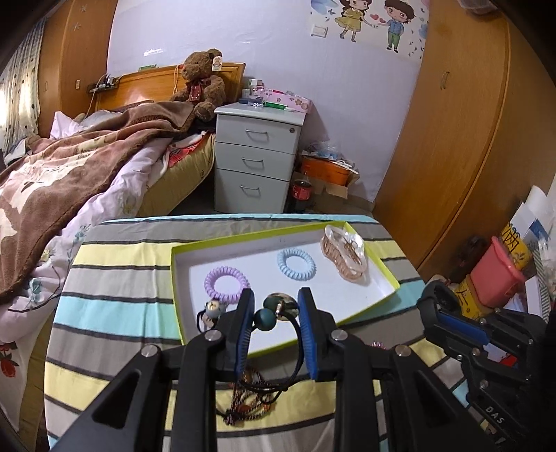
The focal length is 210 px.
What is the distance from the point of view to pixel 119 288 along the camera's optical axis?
0.218 metres

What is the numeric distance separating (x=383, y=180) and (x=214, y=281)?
1407 millimetres

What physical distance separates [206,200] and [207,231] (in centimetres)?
96.9

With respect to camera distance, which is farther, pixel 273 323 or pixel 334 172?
pixel 334 172

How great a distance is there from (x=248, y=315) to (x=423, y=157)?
1.064 m

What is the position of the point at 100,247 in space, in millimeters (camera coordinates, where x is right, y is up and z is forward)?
(-277, -13, 257)

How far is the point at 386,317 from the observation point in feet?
0.837

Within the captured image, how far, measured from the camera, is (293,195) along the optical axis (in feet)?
3.776

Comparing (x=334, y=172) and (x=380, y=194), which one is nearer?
(x=334, y=172)

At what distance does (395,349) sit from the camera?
0.210ft

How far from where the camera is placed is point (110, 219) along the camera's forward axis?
16.32 inches

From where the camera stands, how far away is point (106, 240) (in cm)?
26.9

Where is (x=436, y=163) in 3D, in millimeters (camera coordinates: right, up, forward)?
(672, 315, 662)

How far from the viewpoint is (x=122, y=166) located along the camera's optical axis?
531mm

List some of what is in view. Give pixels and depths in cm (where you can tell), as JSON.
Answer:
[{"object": "beaded necklace", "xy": [275, 313]}, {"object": "green tray", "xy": [389, 275], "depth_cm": 27.5}]

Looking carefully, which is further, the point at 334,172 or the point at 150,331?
the point at 334,172

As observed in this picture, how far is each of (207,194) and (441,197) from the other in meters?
1.226

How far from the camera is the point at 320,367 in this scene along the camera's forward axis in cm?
6.6
